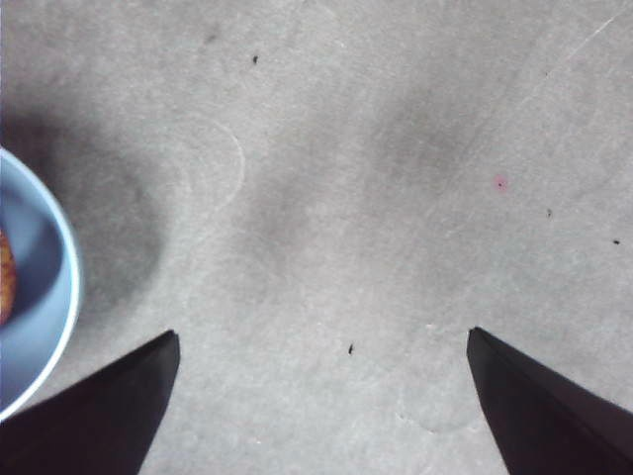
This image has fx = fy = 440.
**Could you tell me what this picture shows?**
A robot gripper's two dark fingers reach over a worn, speckled grey surface, with part of a light blue bowl holding something brownish-orange at the left edge.

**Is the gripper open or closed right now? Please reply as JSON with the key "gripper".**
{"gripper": "open"}

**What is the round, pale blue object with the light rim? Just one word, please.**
Bowl

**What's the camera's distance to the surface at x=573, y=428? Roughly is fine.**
3 inches.

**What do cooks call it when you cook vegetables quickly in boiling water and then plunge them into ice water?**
Blanching

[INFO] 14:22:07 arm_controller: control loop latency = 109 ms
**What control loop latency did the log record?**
The log recorded a control loop latency of 109 ms.

